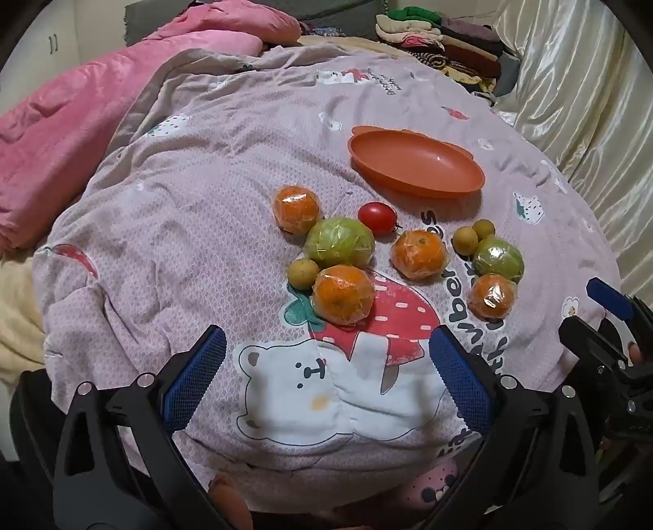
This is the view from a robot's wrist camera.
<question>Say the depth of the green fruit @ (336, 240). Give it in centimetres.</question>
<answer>17.1 centimetres</answer>
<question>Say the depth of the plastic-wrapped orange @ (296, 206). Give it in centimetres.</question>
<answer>18.0 centimetres</answer>
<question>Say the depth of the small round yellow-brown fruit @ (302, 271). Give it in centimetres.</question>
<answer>16.8 centimetres</answer>
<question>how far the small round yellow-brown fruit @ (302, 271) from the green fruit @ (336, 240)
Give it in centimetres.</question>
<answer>3.1 centimetres</answer>
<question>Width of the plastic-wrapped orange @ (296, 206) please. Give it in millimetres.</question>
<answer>35 millimetres</answer>
